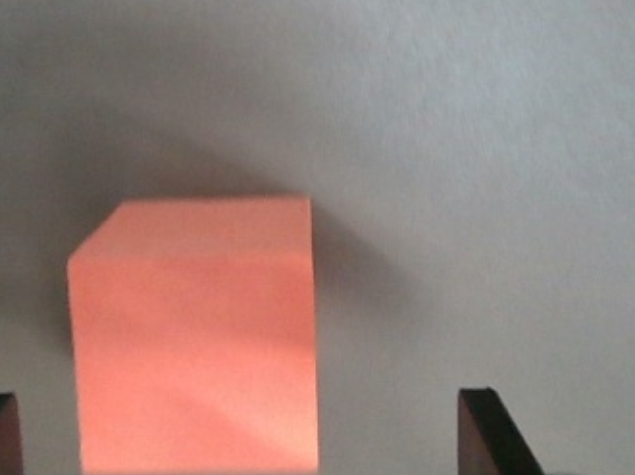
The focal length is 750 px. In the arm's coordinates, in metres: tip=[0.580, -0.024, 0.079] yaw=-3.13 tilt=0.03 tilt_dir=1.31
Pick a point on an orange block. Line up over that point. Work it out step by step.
Orange block: at (193, 291)
Where the gripper would land: (245, 356)
Gap right in the picture: about -0.013 m
Gap up in the picture: about 0.017 m
Picture right, in the arm's axes = (cos(yaw), sin(yaw)) = (cos(-3.13), sin(-3.13)) = (-1.000, -0.012)
Picture up, in the arm's axes = (-sin(yaw), cos(yaw)) = (0.012, -1.000)
Move = gap right * picture right + gap up * picture up = -0.013 * (-1.000, -0.012) + 0.017 * (0.012, -1.000) = (0.013, -0.017) m
Target = tip + move = (0.580, -0.024) + (0.013, -0.017) = (0.593, -0.041) m
Distance to move = sqrt(0.013^2 + (-0.017)^2) = 0.021 m
Lined up to begin with (within 0.02 m)? 0.021 >= 0.02, so no
